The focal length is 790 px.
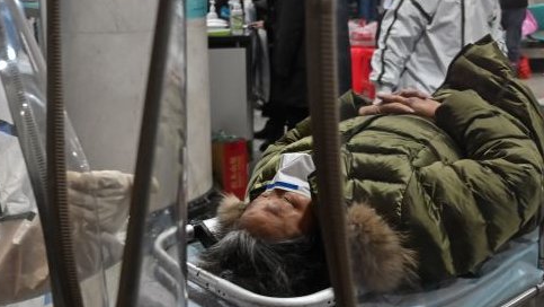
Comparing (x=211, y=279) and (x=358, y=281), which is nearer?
(x=358, y=281)

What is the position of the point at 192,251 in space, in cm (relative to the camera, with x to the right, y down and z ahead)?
(-19, 23, 188)

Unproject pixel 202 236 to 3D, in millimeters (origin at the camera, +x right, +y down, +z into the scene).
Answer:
(-165, 197, 1910)

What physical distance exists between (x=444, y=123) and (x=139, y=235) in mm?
1685

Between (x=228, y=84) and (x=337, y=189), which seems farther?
(x=228, y=84)

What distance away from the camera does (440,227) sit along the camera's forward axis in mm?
1741

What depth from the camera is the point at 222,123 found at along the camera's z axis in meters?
4.80

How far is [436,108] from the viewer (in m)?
2.29

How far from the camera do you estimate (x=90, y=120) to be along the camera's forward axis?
78cm

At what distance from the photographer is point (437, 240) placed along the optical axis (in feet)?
5.58

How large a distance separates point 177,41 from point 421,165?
1350 millimetres

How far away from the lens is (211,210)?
2025mm

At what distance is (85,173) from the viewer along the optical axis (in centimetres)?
78

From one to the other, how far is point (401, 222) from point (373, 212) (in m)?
0.23

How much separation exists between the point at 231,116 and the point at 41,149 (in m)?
3.91

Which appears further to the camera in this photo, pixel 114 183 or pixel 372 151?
pixel 372 151

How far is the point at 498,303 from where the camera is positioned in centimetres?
174

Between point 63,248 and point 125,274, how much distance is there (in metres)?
0.13

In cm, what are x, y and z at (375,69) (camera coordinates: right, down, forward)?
(38, -31, 291)

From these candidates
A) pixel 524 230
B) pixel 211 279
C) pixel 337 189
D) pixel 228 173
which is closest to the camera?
pixel 337 189

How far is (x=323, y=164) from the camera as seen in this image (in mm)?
583

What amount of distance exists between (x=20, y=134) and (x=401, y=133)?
51.5 inches

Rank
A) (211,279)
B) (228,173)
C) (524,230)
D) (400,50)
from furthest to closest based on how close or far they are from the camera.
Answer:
(228,173) → (400,50) → (524,230) → (211,279)
